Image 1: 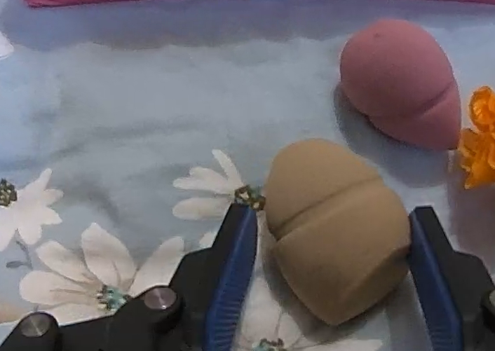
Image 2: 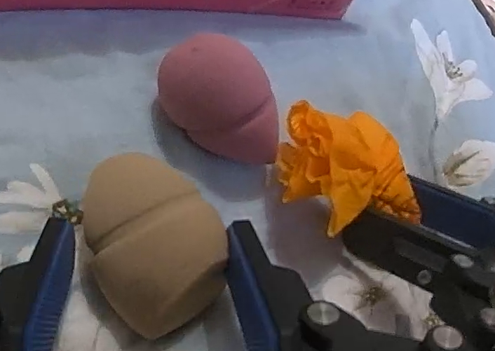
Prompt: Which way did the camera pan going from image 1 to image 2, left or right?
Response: Right

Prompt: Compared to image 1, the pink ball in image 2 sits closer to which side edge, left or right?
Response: Left

